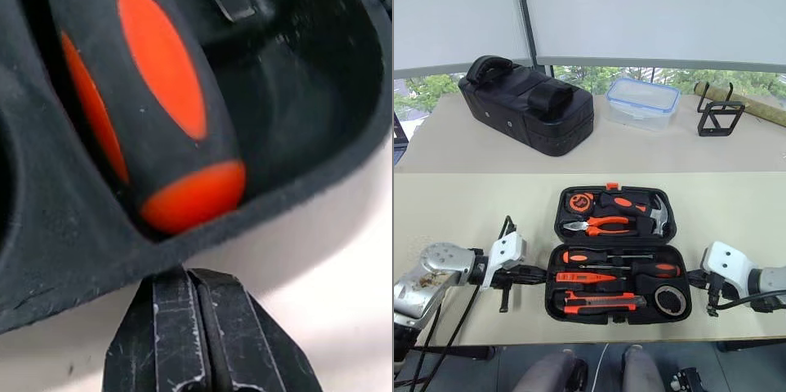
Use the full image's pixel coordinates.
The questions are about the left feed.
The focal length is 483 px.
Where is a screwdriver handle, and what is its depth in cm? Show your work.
Pixel: (147, 97)
Endpoints: (87, 115), (209, 66)
Span in pixels = sqrt((209 - 87)^2 + (115 - 66)^2) = 131 px
Physical span: about 2.6 cm
Depth = focal length * physical span / span in pixels = 483 * 2.6 / 131 = 9.6 cm
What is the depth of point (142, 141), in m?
0.09
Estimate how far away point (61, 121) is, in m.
0.10
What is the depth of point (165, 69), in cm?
9.0
